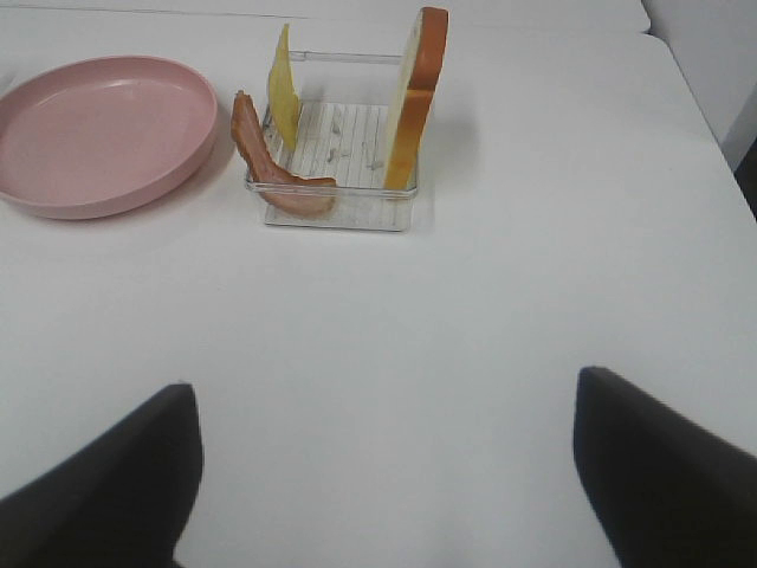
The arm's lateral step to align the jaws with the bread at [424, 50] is 4.0 cm right.
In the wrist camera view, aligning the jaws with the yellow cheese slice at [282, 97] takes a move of 7.6 cm left and 2.2 cm up.
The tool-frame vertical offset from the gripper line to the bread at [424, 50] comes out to 6.3 cm up.
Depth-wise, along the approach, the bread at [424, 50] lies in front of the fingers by 34.6 cm.
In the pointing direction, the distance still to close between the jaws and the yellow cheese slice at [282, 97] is 44.2 cm.
